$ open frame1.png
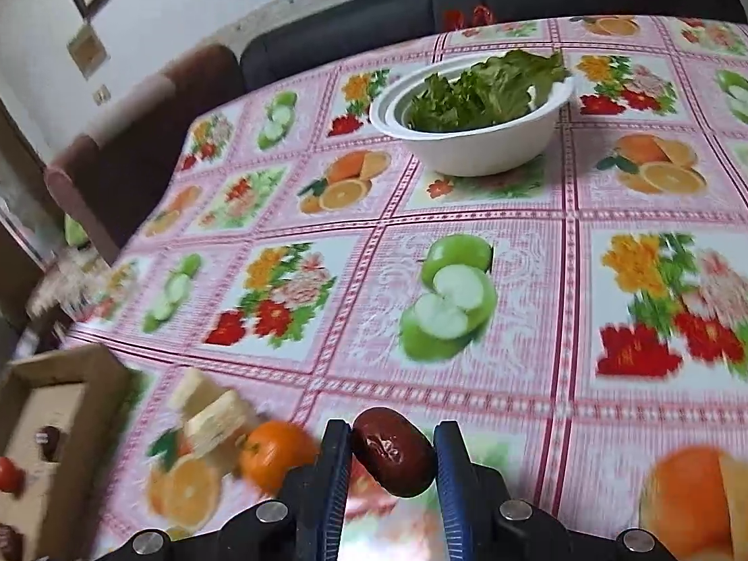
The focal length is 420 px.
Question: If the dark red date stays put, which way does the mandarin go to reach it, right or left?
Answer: right

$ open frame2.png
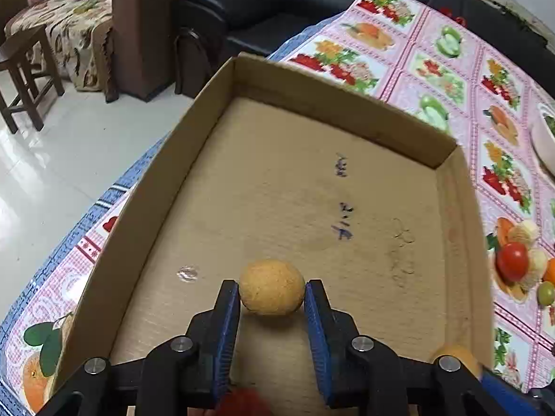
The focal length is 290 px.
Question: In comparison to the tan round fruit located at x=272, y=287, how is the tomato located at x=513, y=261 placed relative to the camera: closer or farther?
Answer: farther

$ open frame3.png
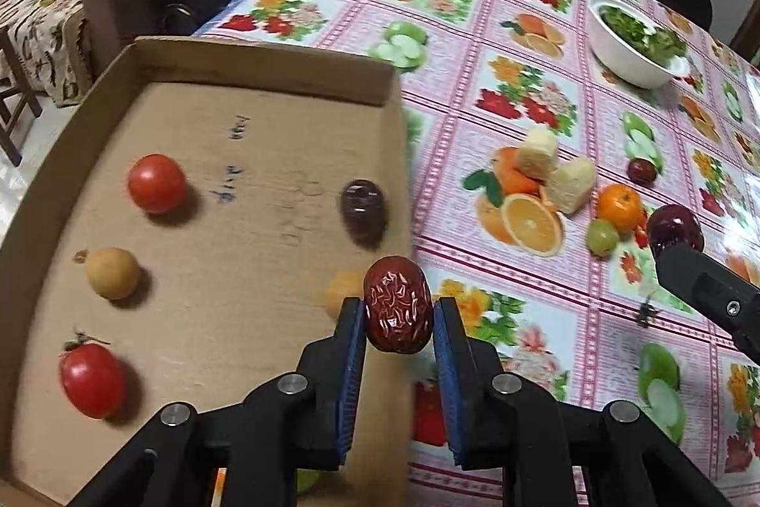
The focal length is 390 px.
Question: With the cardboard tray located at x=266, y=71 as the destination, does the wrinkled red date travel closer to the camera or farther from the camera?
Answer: farther

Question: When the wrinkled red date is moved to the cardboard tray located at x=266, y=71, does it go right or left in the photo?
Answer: left

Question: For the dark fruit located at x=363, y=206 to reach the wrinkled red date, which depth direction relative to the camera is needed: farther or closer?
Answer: closer

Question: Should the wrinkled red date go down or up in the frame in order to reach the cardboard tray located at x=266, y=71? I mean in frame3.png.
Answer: up

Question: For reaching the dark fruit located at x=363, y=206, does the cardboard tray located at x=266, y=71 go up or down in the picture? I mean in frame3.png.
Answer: down

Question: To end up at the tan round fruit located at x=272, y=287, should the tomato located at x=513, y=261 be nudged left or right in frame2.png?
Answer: left

